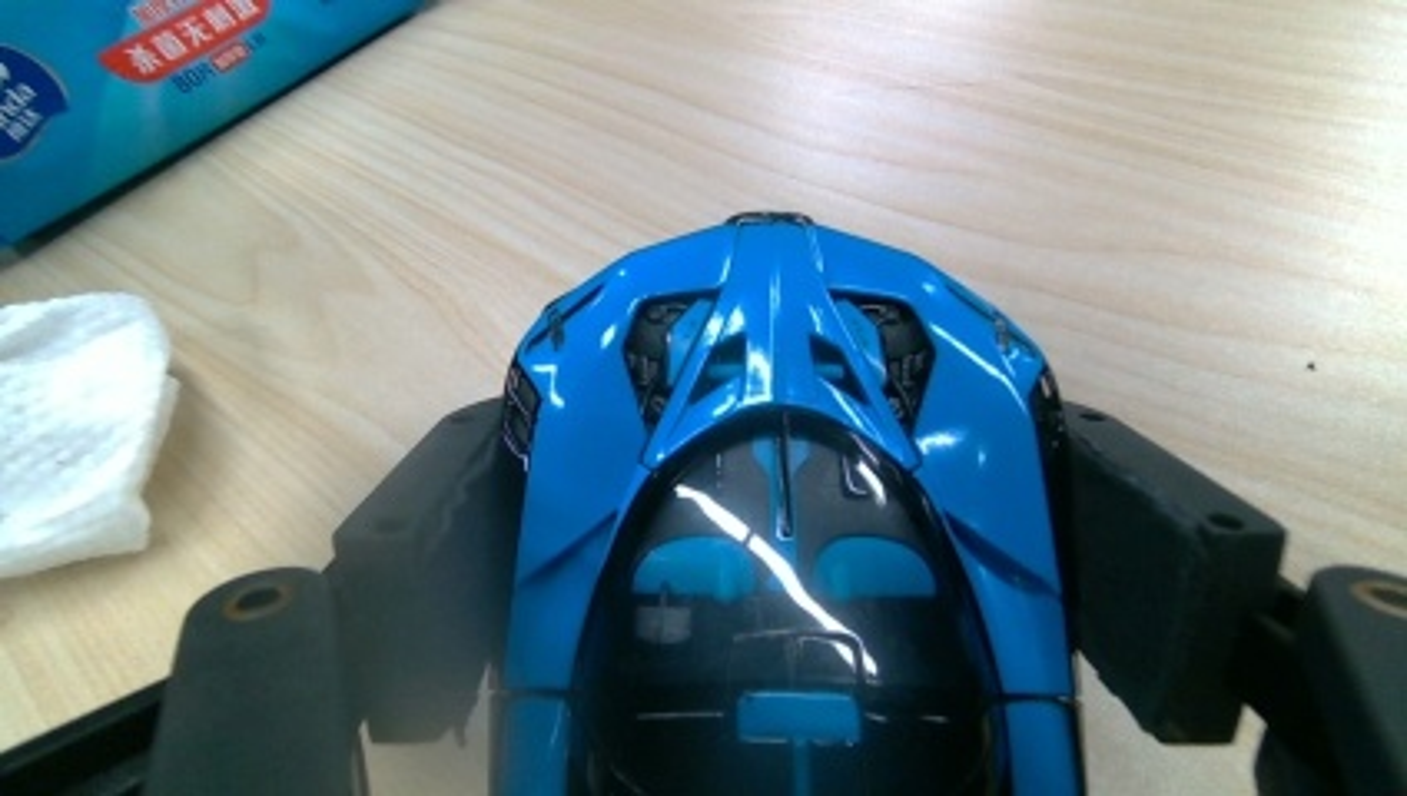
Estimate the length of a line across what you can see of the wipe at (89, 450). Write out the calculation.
Real size ≈ 6.1 cm
Edges: (89, 296), (89, 558)
Apparent size = 558 - 296 = 262 px
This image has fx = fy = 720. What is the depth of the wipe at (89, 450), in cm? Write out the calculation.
Distance from the camera = focal length · real size / apparent size = 720 · 6.1 / 262 = 16.8 cm
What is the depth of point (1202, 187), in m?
0.176
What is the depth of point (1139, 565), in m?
0.070
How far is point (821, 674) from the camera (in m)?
0.065
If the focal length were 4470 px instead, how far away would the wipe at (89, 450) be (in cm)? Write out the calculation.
Distance from the camera = focal length · real size / apparent size = 4470 · 6.1 / 262 = 104.1 cm
